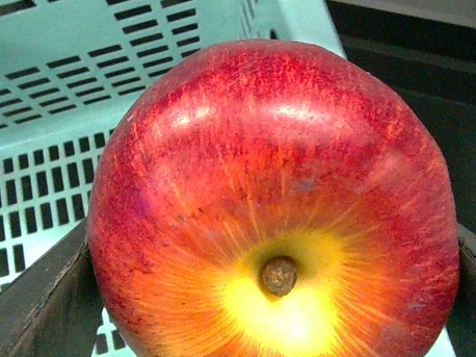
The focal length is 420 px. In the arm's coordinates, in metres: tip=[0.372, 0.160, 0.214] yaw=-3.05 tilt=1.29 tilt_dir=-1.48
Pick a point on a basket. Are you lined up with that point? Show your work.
Basket: at (51, 0)
Going straight down, the gripper lands at: (267, 222)
Offset right in the picture ≈ -0.121 m
Offset up in the picture ≈ 0.177 m
Picture right, in the arm's axes = (cos(yaw), sin(yaw)) = (cos(-3.05), sin(-3.05)) = (-0.996, -0.091)
Picture up, in the arm's axes = (-sin(yaw), cos(yaw)) = (0.091, -0.996)
Move = offset right · picture right + offset up · picture up = -0.121 · (-0.996, -0.091) + 0.177 · (0.091, -0.996) = (0.137, -0.165) m
Goal = tip + move = (0.372, 0.160) + (0.137, -0.165) = (0.509, -0.005) m
Length of the move = √(0.137² + (-0.165)²) = 0.214 m
Lined up (within 0.02 m)? 0.214 ≥ 0.02, so no
